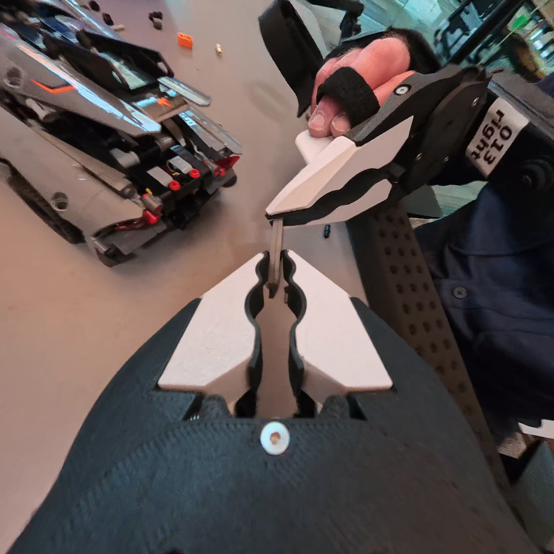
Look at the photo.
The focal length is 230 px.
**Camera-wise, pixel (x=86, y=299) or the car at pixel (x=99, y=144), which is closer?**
The car at pixel (x=99, y=144)

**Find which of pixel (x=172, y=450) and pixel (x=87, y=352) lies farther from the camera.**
Pixel (x=87, y=352)

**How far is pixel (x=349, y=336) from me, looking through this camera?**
7.8 centimetres

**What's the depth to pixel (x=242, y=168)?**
24.2 centimetres

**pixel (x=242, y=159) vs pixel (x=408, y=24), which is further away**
Pixel (x=408, y=24)

